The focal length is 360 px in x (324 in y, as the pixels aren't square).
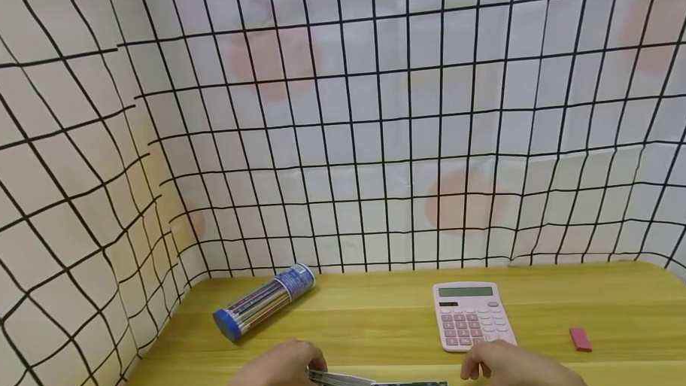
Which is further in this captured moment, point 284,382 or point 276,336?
point 276,336

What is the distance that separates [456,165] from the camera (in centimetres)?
68.7

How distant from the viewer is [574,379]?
1.282ft

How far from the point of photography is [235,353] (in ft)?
1.999

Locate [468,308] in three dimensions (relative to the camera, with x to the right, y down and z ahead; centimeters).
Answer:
(22.5, 22.9, 62.9)

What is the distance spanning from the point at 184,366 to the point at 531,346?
1.868 feet

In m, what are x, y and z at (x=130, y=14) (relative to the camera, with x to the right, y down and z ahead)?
(-0.330, -0.307, 0.597)

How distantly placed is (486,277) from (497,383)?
33.2 centimetres

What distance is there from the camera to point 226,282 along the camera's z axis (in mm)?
811

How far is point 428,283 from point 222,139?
505mm

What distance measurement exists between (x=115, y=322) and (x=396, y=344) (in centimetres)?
43.6

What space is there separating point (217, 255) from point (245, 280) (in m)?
0.090

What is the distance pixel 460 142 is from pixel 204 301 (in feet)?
2.045

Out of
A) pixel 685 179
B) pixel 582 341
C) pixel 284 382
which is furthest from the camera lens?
pixel 685 179

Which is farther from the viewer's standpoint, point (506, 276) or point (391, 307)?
point (506, 276)

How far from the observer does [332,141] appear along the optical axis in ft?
2.235

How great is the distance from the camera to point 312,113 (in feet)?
2.164

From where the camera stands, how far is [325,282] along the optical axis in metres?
0.764

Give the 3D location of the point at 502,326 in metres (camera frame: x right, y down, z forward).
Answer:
(0.270, 0.250, 0.593)

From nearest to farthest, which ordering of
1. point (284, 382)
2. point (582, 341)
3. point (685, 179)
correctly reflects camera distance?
1. point (284, 382)
2. point (582, 341)
3. point (685, 179)

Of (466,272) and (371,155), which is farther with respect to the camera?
(466,272)

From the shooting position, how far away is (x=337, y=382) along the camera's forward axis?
49.6 centimetres

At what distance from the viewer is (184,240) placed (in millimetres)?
756
